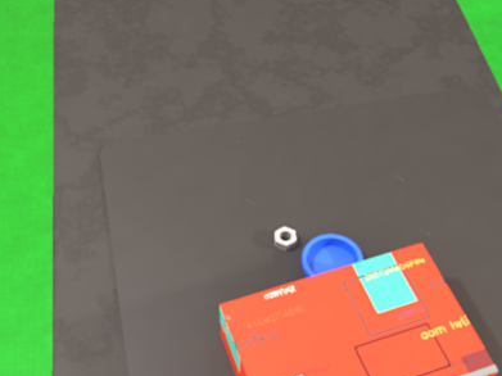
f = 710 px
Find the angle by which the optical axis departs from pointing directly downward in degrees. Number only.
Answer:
39
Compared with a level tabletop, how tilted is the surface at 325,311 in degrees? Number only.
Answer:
0
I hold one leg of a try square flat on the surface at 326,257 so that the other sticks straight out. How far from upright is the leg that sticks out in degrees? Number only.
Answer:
0
